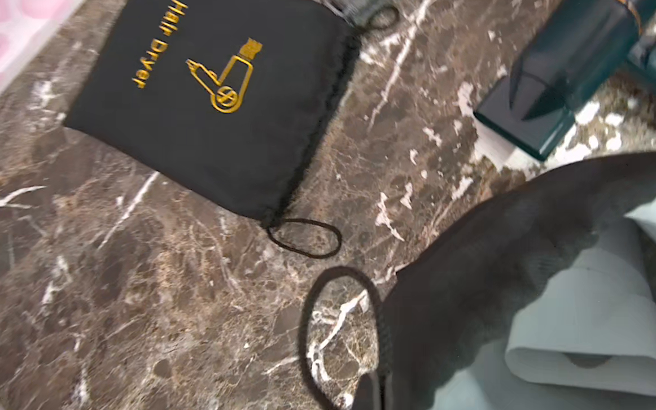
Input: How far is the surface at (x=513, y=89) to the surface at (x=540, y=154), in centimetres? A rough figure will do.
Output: The distance is about 5 centimetres.
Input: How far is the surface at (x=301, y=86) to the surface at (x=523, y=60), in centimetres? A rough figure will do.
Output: The distance is about 20 centimetres.
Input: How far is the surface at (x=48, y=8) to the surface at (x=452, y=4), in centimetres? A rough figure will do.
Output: The distance is about 44 centimetres.
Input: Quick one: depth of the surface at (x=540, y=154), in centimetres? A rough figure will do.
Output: It's 27 centimetres away.
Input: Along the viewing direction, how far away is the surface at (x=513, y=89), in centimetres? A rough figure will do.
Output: About 28 centimetres.
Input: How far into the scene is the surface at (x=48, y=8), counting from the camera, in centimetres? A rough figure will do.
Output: It's about 46 centimetres away.
